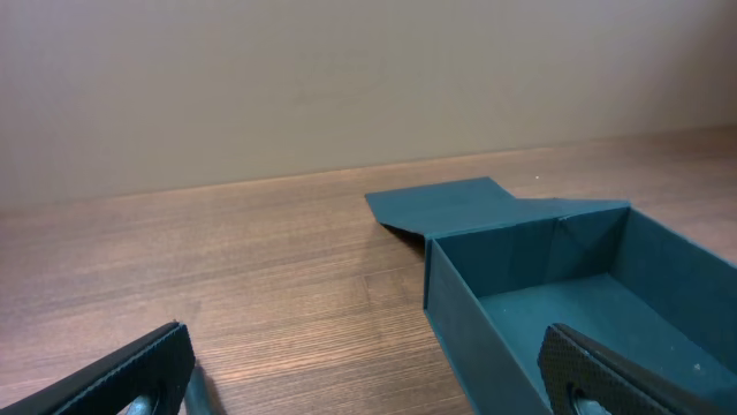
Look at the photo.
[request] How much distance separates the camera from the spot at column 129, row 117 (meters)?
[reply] It's 0.521 m away.
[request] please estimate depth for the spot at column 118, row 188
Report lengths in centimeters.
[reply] 56.7 cm.
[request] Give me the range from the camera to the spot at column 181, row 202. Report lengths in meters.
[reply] The depth is 0.545 m.
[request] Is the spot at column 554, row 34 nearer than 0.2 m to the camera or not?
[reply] No.
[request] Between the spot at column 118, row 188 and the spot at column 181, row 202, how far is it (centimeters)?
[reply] Estimated: 11.3 cm.
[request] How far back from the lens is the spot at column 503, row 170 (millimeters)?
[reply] Around 604 mm.
